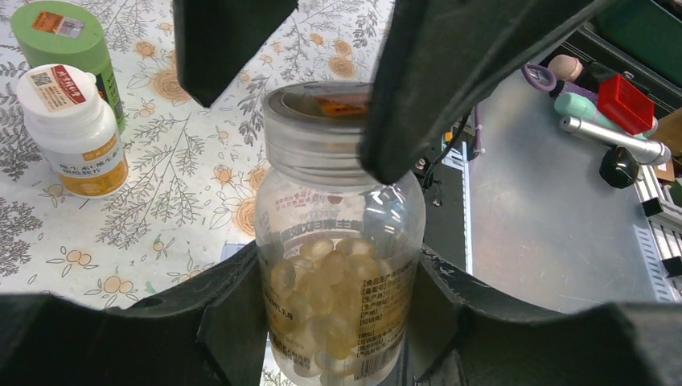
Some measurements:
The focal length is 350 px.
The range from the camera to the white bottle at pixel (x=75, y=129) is nine inches.
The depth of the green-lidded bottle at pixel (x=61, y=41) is nine inches.
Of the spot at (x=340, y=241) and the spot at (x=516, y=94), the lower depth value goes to the spot at (x=340, y=241).
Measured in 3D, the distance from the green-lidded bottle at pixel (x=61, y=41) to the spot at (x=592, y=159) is thirty inches.
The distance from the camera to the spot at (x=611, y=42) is twenty-seven inches.
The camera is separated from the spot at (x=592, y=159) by twenty-four inches.
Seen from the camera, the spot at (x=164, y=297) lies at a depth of three inches.
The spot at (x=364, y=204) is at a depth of four inches.
